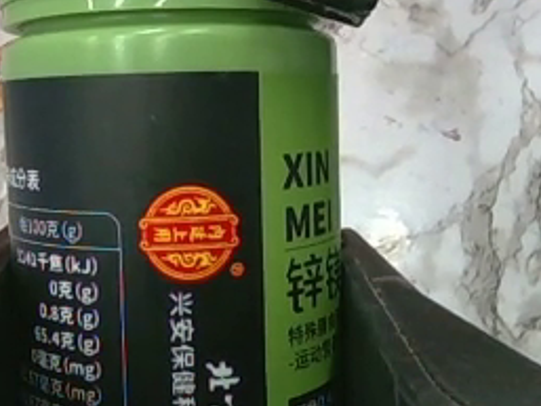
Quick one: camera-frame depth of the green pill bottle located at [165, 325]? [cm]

~10.2 cm

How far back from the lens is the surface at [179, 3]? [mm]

~99 mm

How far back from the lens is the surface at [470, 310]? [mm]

~360 mm

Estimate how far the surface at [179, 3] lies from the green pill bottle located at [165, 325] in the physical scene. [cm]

~4.0 cm

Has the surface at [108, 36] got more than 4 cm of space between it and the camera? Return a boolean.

True

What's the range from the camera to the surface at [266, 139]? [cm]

~10.4 cm

